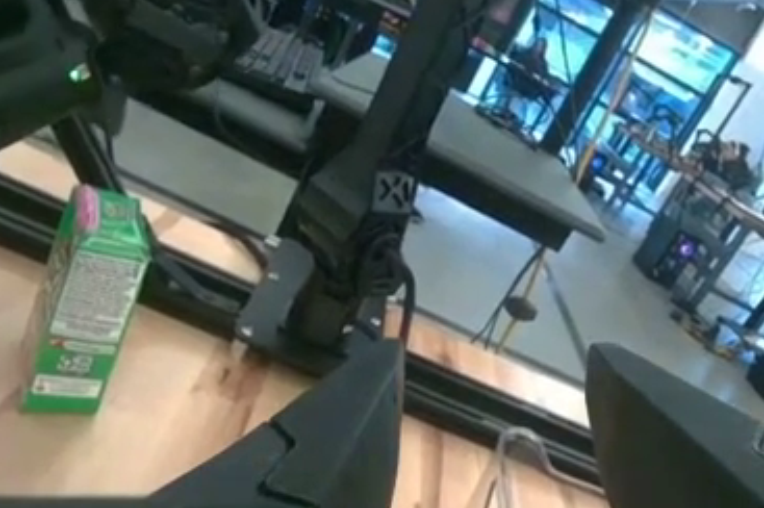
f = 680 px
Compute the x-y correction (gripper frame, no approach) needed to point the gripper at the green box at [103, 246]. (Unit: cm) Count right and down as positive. [-20.1, 7.3]
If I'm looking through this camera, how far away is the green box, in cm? 37.0
